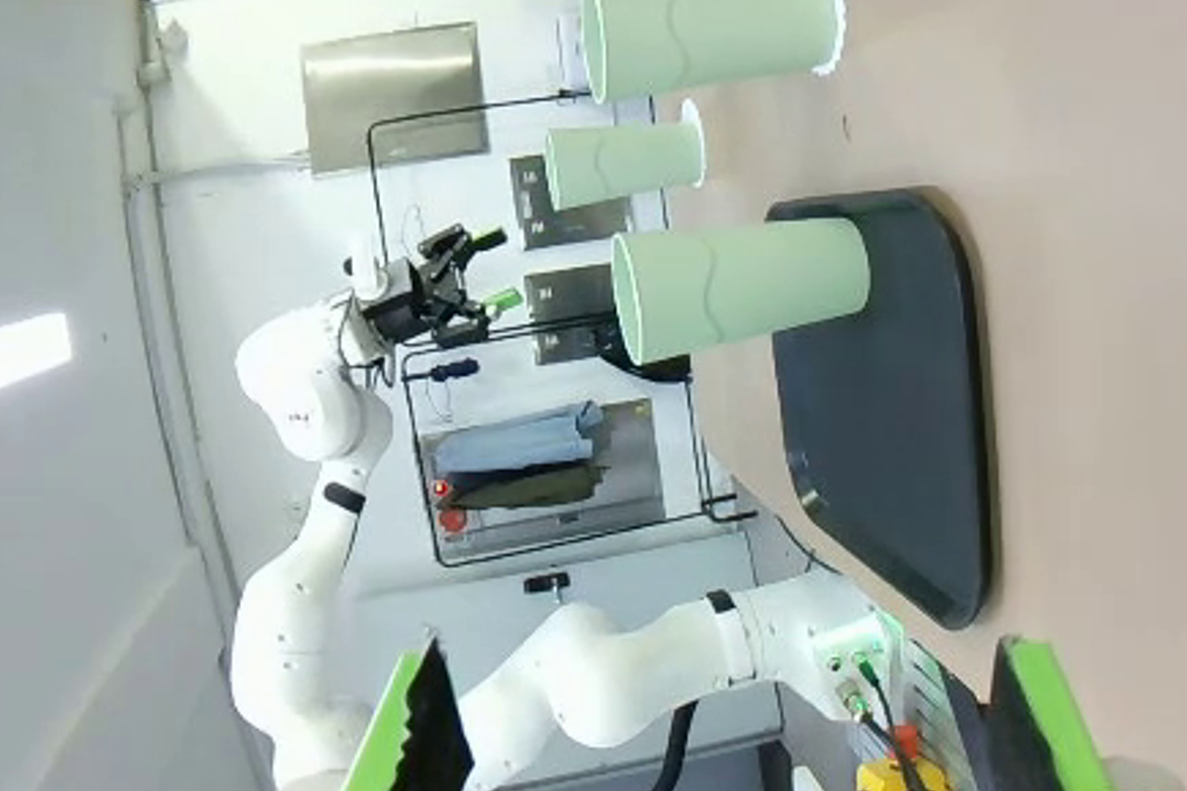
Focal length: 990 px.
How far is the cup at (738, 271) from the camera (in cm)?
63.6
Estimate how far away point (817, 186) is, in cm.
71.6
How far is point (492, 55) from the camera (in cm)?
412.9
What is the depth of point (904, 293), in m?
0.591
